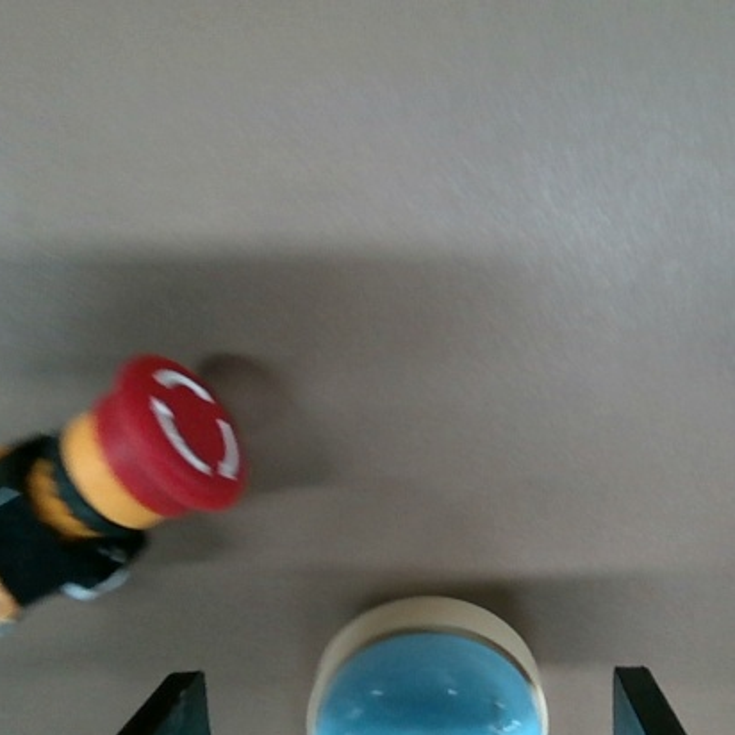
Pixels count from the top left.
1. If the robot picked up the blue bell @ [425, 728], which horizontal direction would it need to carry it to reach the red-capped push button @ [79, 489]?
left
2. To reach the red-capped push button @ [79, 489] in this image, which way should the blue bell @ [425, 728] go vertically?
up
